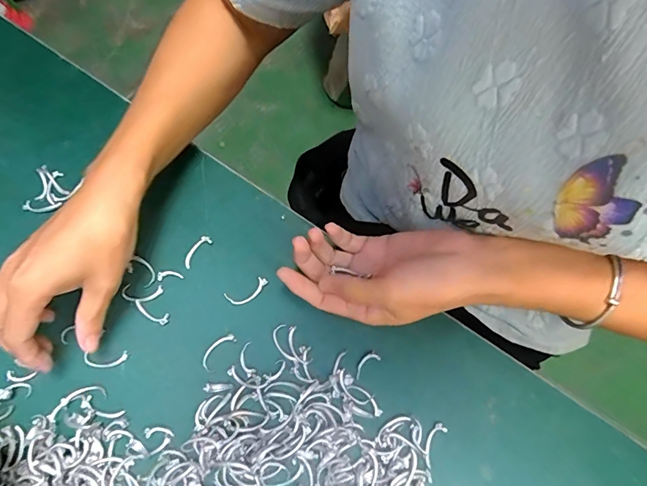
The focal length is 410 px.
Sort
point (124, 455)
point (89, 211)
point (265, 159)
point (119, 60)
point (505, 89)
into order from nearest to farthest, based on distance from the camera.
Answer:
point (505, 89), point (89, 211), point (124, 455), point (265, 159), point (119, 60)

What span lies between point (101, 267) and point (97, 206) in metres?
0.039

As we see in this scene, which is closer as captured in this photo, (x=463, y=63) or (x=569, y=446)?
(x=463, y=63)

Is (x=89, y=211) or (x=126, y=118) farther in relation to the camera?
(x=126, y=118)

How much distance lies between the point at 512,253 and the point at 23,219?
0.388 meters

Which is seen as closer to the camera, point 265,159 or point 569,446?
point 569,446

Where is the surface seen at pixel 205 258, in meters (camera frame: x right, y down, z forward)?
(-0.096, 0.013, 0.332)

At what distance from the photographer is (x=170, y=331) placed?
0.315 metres

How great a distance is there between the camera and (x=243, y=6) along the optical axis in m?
0.317

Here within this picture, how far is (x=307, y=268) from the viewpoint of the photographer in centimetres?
30.1

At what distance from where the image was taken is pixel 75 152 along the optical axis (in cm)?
36.1

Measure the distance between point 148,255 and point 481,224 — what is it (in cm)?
25.5

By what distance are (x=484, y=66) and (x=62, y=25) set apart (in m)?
1.605

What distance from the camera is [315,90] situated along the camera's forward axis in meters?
1.232

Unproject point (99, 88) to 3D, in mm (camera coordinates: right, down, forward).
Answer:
(-206, -142, 376)

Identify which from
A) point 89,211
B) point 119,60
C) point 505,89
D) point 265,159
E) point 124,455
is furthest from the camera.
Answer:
point 119,60

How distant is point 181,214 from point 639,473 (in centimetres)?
40.0

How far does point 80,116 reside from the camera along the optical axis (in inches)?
14.43

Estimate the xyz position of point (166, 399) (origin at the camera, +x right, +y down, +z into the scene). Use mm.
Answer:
(-116, 116, 301)

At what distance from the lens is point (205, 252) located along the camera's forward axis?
0.334 m

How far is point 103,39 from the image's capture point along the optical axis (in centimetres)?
139.4

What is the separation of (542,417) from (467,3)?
286 millimetres

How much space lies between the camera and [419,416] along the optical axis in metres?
0.299
